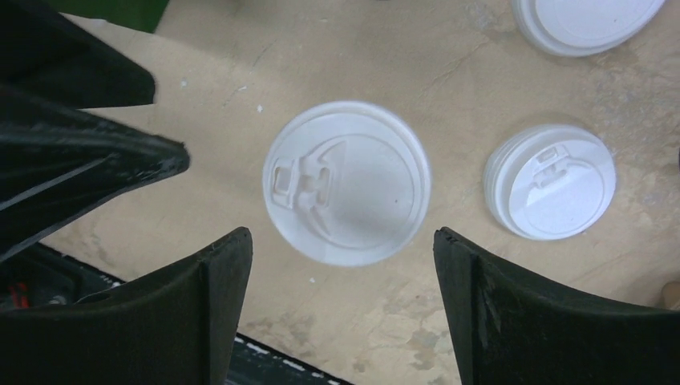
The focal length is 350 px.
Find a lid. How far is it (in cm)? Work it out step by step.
Pixel: (348, 180)
Endpoints: (262, 183), (431, 183)
Size in the image = 431 - 262 = 169 px
Physical size ~ 8.4 cm
Distance from the camera = focal length * physical size / size in the image = 350 * 8.4 / 169 = 17.4 cm
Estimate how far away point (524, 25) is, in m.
0.234
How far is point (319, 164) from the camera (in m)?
0.174
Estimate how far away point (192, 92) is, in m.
0.300
